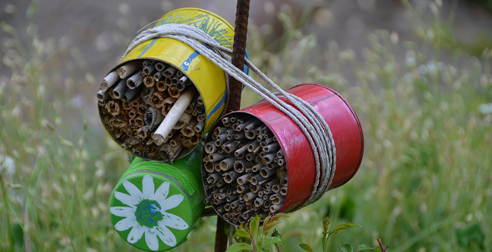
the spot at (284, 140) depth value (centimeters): 44.0
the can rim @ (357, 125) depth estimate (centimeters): 50.5
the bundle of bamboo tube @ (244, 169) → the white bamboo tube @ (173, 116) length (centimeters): 7.5
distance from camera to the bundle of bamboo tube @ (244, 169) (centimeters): 46.1
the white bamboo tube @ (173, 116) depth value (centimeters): 44.3
